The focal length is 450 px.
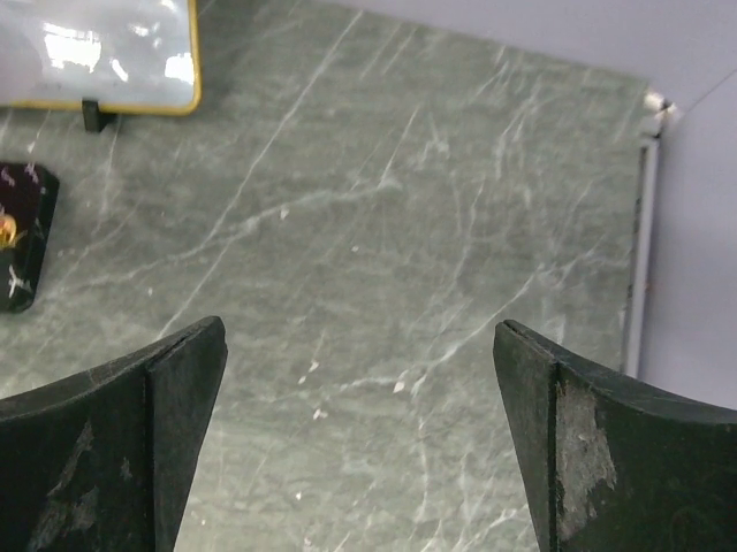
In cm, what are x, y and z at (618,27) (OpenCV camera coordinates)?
(23.6, -24.0, 43.7)

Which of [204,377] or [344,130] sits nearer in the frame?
[204,377]

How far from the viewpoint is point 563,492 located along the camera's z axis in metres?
0.098

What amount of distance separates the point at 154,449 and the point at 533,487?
93mm

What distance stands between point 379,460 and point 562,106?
1.322 ft

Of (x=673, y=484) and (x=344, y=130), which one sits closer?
(x=673, y=484)

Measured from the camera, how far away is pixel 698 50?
17.01 inches

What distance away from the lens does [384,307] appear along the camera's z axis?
1.371 ft

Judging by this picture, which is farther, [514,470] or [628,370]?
[628,370]

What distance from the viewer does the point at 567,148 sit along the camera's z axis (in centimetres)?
46.9

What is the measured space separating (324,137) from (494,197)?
7.14 inches

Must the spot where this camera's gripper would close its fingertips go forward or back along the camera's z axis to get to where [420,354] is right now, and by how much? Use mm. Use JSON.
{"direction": "forward", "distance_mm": 260}

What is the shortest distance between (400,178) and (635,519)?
399mm

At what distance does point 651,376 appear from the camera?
1.417 ft

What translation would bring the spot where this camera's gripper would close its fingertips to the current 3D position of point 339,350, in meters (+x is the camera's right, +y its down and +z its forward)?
(-0.031, 0.053, 0.257)

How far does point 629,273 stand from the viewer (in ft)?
1.445

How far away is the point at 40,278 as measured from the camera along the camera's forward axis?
1.338 ft

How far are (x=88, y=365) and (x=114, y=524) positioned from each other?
1.218ft

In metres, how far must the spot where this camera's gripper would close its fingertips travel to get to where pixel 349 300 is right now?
0.269

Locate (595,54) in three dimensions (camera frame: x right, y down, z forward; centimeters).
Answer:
(23.3, -23.3, 47.7)

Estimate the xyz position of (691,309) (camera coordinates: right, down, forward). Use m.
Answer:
(0.286, 0.034, 0.407)

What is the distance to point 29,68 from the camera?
16.16 inches

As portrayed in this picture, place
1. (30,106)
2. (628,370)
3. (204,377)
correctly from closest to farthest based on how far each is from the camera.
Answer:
1. (204,377)
2. (628,370)
3. (30,106)

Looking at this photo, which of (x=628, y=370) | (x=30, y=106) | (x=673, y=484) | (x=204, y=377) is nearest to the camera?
(x=673, y=484)

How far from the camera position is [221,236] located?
42.6 cm

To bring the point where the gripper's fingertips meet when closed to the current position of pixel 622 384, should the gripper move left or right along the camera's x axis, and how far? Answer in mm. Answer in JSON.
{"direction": "right", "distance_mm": 52}

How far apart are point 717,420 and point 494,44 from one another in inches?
20.36
